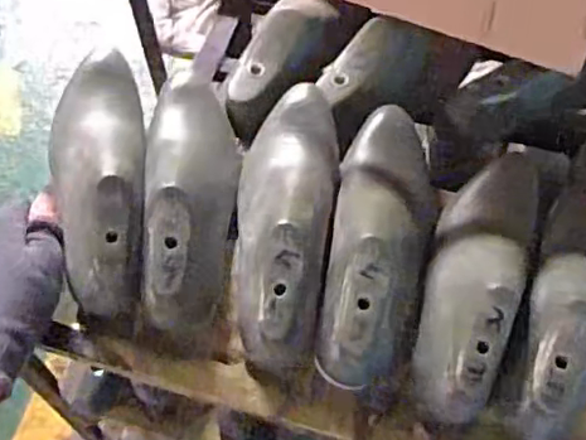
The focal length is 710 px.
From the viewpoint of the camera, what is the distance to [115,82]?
23.74 inches

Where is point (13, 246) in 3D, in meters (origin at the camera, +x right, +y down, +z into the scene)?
(-0.209, 0.020, 0.525)

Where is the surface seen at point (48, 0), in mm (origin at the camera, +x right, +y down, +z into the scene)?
(-733, -657, 2119)

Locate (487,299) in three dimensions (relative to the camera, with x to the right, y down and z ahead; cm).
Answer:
(13.0, 5.3, 48.0)

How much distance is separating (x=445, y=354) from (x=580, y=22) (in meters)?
0.258

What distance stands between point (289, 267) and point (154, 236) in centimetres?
9.7

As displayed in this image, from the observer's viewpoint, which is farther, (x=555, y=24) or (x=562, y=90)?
(x=562, y=90)

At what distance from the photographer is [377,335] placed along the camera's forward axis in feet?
1.720

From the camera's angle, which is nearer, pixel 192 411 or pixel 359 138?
pixel 359 138

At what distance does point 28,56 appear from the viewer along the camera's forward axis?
78.44 inches

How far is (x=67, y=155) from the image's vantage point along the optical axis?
55.9 centimetres

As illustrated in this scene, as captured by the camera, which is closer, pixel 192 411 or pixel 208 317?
pixel 208 317

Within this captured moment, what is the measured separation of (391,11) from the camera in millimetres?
562

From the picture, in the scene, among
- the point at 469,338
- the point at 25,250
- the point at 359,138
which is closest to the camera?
the point at 469,338

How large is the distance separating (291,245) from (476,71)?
11.26 inches

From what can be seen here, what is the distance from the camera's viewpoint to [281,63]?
0.640m

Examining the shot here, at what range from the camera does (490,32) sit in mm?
540

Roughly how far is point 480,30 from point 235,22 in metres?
0.315

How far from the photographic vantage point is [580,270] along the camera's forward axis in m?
0.503

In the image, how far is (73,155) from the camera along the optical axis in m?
0.551

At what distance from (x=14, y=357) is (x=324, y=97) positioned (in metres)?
0.321

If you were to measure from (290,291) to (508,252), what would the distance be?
0.160 meters

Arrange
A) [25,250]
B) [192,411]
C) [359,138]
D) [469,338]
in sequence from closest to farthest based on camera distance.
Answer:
[469,338], [25,250], [359,138], [192,411]
